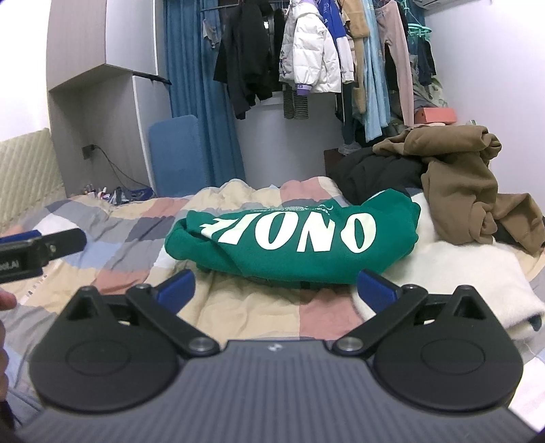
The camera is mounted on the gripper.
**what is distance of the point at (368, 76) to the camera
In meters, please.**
1.535 meters.

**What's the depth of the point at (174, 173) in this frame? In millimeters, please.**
1736 millimeters.

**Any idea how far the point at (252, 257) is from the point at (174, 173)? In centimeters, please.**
154.4 centimeters.

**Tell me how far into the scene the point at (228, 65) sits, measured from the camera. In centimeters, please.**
147.2 centimeters.

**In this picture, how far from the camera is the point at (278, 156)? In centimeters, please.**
279.3 centimeters.

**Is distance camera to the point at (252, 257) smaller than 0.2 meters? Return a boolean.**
False

